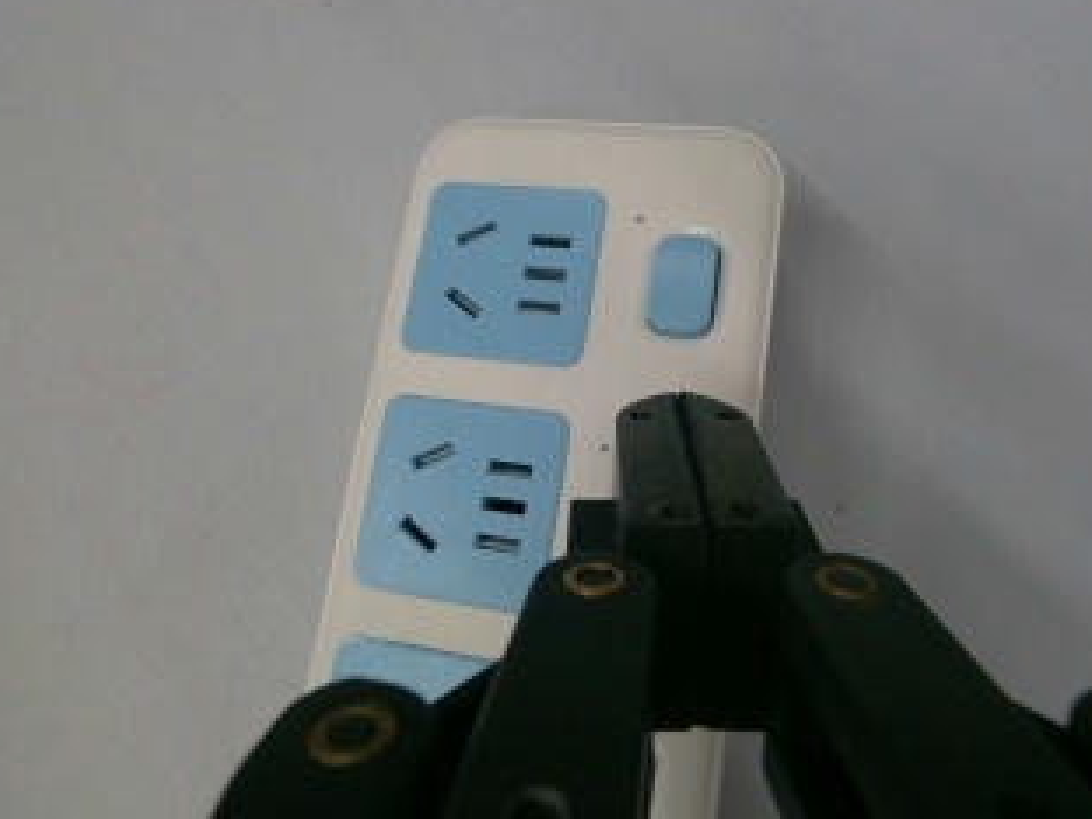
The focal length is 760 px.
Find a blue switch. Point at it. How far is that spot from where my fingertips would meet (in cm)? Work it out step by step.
Where the fingertips would meet: pixel (657, 443), depth ≈ 11.2 cm
Blue switch: pixel (684, 285), depth ≈ 13.2 cm
Ahead = object depth - fingertip depth = 13.2 - 11.2 = 2.0 cm
Right of the fingertips ≈ 0.6 cm
Down from the fingertips ≈ -2.6 cm
Total distance = √(ahead² + right² + down²) = √(2.0² + 0.6² + (-2.6)²) = 3.3 cm
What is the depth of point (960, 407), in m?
0.149
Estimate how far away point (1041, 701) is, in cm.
13.6
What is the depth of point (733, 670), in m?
0.076
